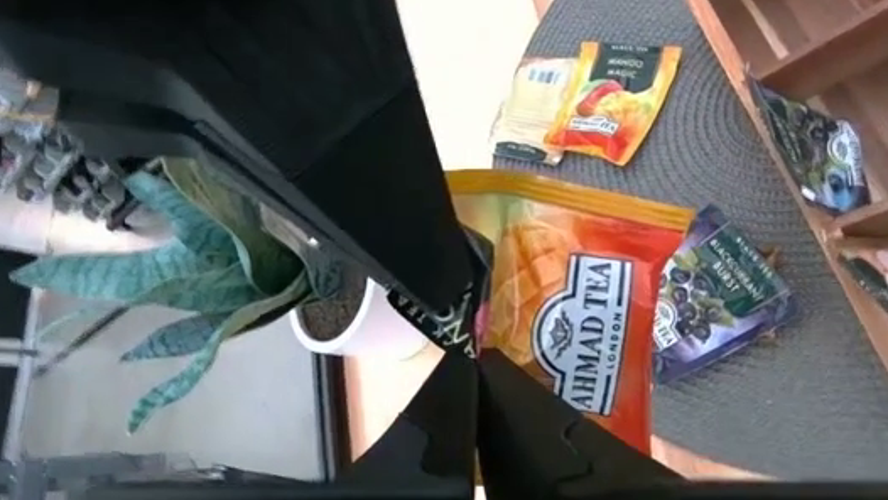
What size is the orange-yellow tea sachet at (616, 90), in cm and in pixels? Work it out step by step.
Physical size ≈ 7.2 cm
Edge pixels: (592, 154), (633, 47)
Size in pixels = sqrt((633 - 592)^2 + (154 - 47)^2) = 115 px
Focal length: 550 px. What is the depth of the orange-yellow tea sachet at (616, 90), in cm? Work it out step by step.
Depth = focal length * physical size / size in pixels = 550 * 7.2 / 115 = 34.4 cm
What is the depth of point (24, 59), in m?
0.071
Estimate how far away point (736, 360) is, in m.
0.270
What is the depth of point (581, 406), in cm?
10.7
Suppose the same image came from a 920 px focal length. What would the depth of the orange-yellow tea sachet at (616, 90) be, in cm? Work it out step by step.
Depth = focal length * physical size / size in pixels = 920 * 7.2 / 115 = 57.6 cm
